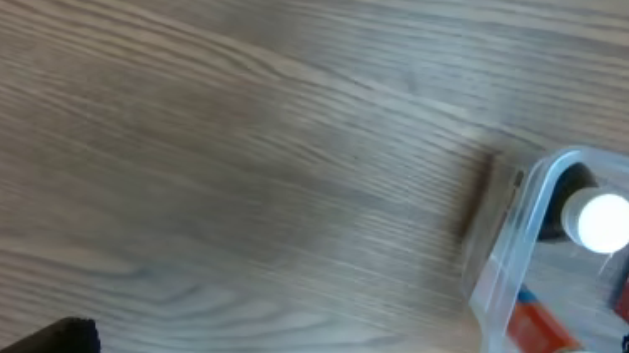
Input: what is distance between the point at (x=450, y=253) and the point at (x=440, y=35)
Give it in centimeters. Use a full sentence.
Output: A straight line from the point at (x=450, y=253) to the point at (x=440, y=35) would be 14.8 centimeters long.
Input: From the camera, how far is the point at (x=2, y=19) in centimeters? Use a full sentence.
Output: In camera coordinates, the point at (x=2, y=19) has a depth of 34.7 centimeters.
Input: How far back from the lens is the point at (x=450, y=253) in centimeters? Use a full sentence.
Output: In this image, the depth of the point at (x=450, y=253) is roughly 37.2 centimeters.
Input: Distance of the point at (x=551, y=281) relative to the point at (x=129, y=166) in centimeters? Use a full sentence.
Output: A straight line from the point at (x=129, y=166) to the point at (x=551, y=281) would be 29.9 centimeters long.
Input: Depth to the point at (x=440, y=35), please. Give it in centimeters. Use a full sentence.
Output: Relative to the camera, the point at (x=440, y=35) sits at a depth of 34.9 centimeters.
Input: The point at (x=156, y=342): less than 20 centimeters from camera?
Output: No
